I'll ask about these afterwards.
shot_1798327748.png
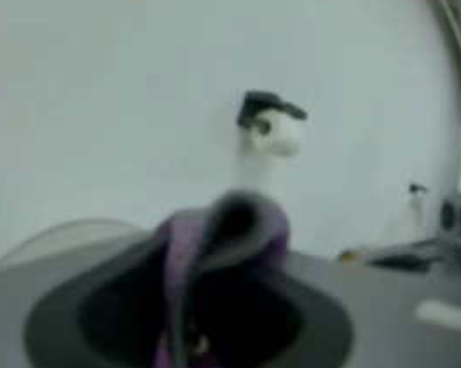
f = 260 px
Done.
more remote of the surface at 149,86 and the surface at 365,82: the surface at 365,82
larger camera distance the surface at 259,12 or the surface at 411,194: the surface at 411,194
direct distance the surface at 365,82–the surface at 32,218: 1.259 m
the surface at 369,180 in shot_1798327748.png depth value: 1.290 m
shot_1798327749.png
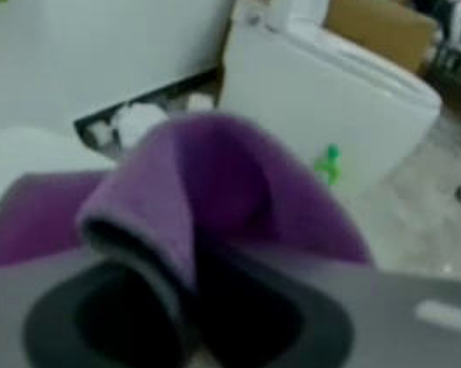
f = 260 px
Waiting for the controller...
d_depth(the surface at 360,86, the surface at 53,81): 0.419 m
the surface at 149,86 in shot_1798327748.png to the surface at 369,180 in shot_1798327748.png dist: 1.176 m
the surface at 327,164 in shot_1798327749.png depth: 0.733 m
